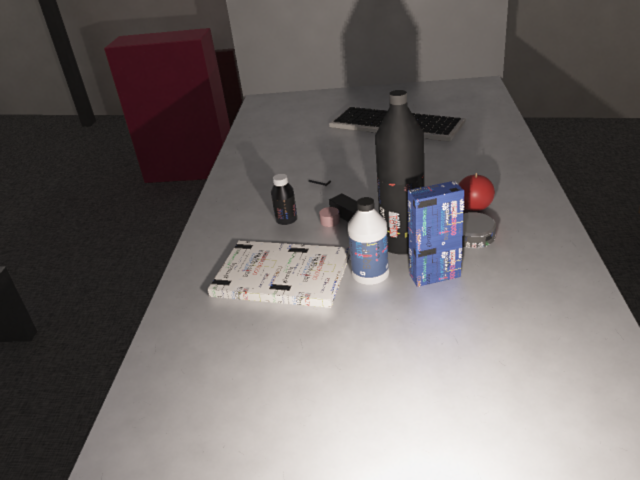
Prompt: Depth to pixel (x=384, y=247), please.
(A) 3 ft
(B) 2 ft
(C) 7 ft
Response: (A) 3 ft

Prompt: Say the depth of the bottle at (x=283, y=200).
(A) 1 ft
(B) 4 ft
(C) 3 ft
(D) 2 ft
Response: (B) 4 ft

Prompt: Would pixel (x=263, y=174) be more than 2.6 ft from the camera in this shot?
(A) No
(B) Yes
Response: (B) Yes

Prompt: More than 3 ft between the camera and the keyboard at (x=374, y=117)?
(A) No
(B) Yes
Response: (B) Yes

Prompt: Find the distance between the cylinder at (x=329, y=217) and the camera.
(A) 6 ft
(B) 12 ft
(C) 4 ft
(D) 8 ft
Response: (C) 4 ft

